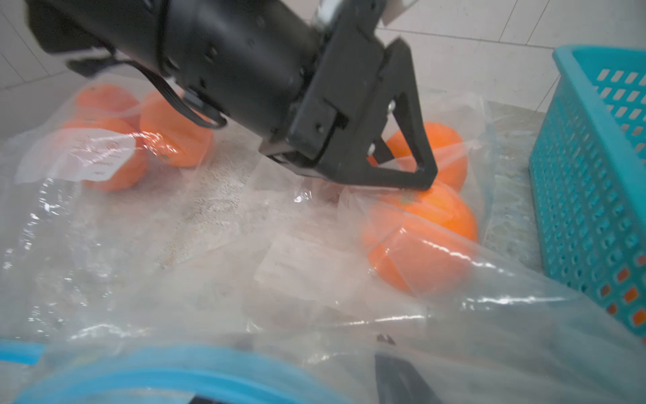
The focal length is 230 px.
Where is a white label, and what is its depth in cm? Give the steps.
Position in the image: (75, 155)
Edges: (74, 128), (75, 181)
Span in the image = sqrt((75 - 74)**2 + (181 - 128)**2) = 53 px
Actual span ~ 5.4 cm
Distance = focal length * actual span / span in the image = 230 * 5.4 / 53 = 23.4 cm
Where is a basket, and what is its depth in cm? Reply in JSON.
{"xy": [573, 205], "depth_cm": 16.8}
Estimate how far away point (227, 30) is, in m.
0.090
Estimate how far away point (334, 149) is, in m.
0.102
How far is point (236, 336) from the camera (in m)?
0.168
